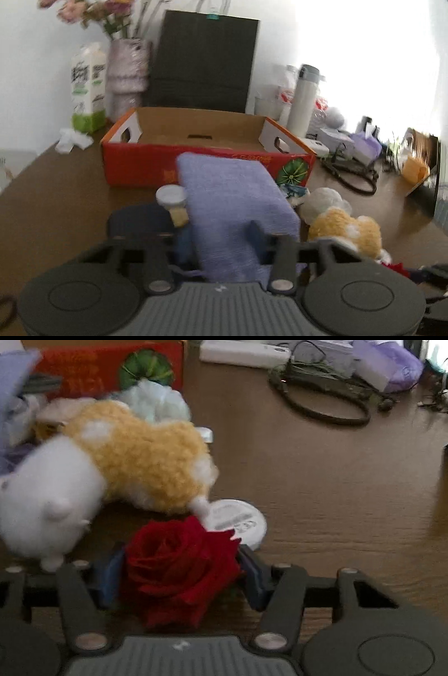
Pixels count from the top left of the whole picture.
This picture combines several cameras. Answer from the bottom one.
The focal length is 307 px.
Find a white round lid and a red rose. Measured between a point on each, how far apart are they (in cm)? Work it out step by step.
White round lid: pixel (236, 516), depth ≈ 18.6 cm
Red rose: pixel (181, 552), depth ≈ 11.5 cm
Offset across the image ≈ 3.4 cm
Depth offset = 18.6 - 11.5 = 7.1 cm
Distance = √(offset across the image² + depth offset²) = √(3.4² + 7.1²) = 7.9 cm
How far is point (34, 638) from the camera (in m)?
0.05
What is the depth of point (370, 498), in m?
0.22
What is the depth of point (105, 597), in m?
0.09
